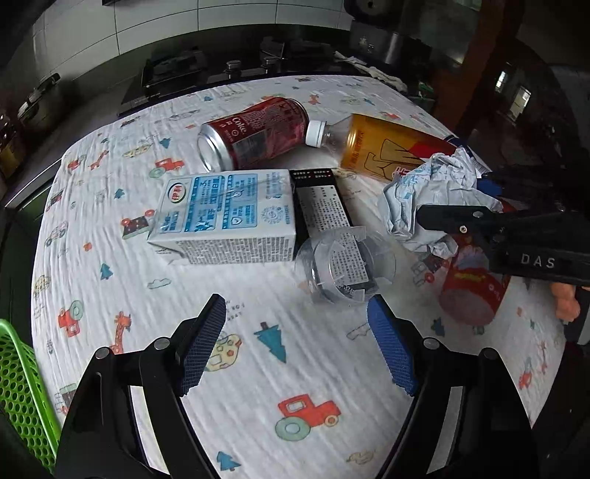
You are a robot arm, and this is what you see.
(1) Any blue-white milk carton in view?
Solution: Yep.
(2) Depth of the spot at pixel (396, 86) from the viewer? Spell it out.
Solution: Fifty-seven centimetres.
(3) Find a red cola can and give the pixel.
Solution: (254, 133)
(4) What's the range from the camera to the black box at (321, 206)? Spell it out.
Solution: Nineteen centimetres.
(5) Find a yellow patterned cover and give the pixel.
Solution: Not in frame.
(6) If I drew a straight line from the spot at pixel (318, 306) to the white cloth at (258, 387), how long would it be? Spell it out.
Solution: Seven centimetres.
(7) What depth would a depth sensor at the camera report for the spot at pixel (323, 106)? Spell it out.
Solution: Thirty-four centimetres.
